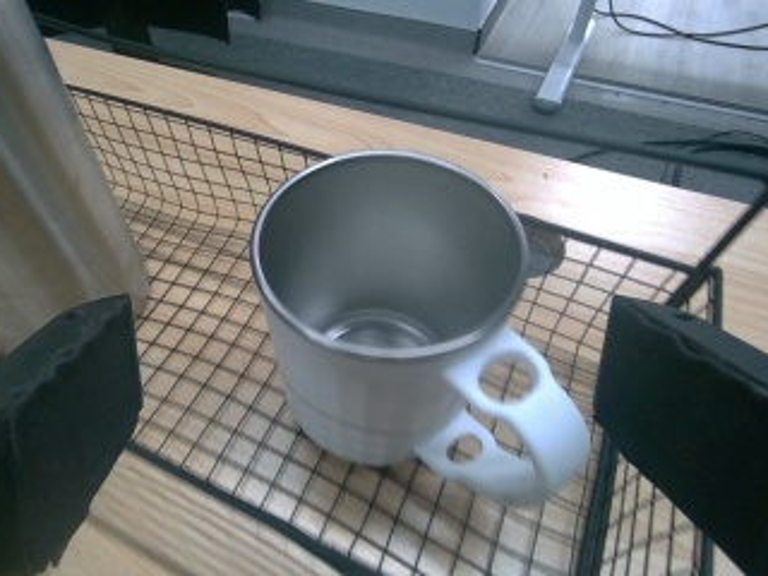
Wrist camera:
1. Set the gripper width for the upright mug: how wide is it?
7.9 cm
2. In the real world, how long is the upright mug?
12.5 cm
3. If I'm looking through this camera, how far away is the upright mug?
23.8 cm
